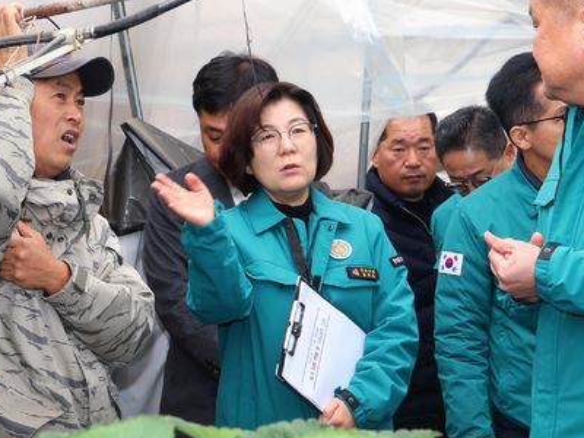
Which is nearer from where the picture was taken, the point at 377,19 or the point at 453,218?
the point at 453,218

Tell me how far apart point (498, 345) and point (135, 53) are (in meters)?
2.07

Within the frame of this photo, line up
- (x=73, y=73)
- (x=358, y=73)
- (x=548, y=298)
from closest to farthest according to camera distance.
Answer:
(x=548, y=298) → (x=73, y=73) → (x=358, y=73)

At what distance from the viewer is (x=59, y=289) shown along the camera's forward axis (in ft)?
10.3

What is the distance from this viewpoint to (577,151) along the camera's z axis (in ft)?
8.36

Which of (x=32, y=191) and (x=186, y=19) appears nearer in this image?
(x=32, y=191)

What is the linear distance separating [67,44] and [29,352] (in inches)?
31.2

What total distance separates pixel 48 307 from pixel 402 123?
2.00 meters

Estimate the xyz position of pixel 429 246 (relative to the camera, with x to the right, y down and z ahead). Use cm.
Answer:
(50, 10, 444)

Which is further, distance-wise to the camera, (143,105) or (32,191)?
(143,105)

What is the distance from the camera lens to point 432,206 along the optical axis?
4.66m

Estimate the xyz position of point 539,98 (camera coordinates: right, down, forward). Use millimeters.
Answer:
(753, -367, 3693)

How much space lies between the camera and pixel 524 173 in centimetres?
369

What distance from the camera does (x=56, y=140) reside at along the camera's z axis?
3.41 meters

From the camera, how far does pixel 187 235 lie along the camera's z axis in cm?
297

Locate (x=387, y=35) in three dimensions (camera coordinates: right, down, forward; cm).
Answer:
(34, -65, 431)

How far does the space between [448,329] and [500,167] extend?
1.41 m

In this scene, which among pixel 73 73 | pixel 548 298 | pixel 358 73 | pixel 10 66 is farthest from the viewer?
pixel 358 73

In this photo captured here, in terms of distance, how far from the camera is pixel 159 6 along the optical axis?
3.04 meters

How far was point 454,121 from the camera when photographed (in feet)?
15.2

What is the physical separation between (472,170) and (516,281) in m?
2.26

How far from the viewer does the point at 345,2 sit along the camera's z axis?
434 cm

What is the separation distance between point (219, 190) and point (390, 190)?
0.96 meters
